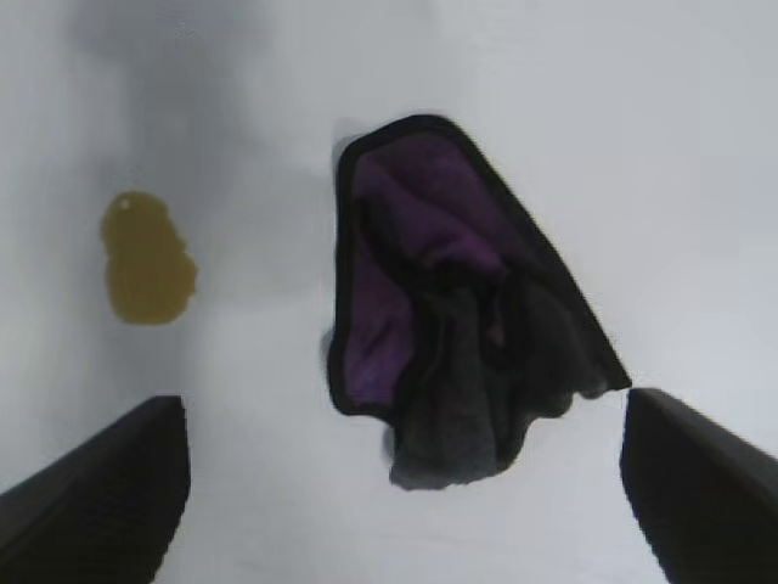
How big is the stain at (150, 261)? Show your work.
True size ≈ 6.0 cm
Endpoints: (145, 192), (155, 324)
Size in pixels = √((155 - 145)² + (324 - 192)²) = 132 px
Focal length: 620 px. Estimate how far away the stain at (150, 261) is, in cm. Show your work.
Depth = focal length × true size / size in pixels = 620 × 6.0 / 132 = 28.2 cm
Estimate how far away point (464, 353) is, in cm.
27.2
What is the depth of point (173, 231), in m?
0.282
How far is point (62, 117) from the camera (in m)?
0.284
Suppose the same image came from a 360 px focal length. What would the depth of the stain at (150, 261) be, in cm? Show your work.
Depth = focal length × true size / size in pixels = 360 × 6.0 / 132 = 16.4 cm
